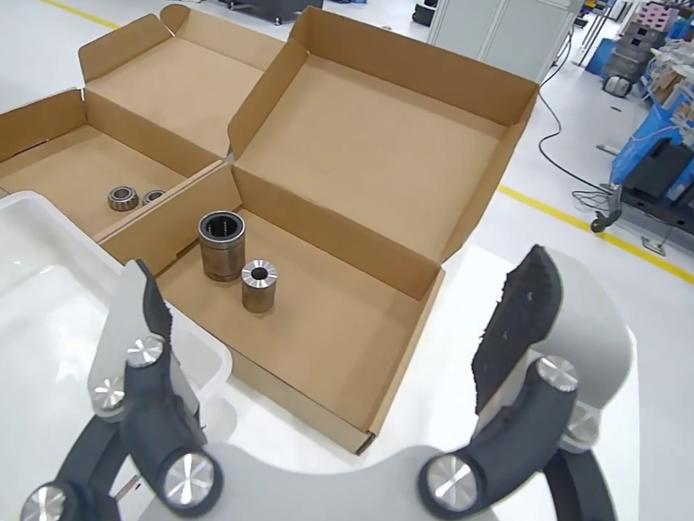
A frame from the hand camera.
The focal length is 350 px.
Query: In the real world, how long is the short metal tube at (x=222, y=227)? No need to be exact. Write numbers in words.
Result: Eight centimetres
Query: the short metal tube at (x=222, y=227) how wide
No need to be exact. Write numbers in words.
Result: Five centimetres
Query: The silver roller bearing at (x=122, y=198) is how far from the camera? No need to be exact. Write numbers in words.
Result: Forty-seven centimetres
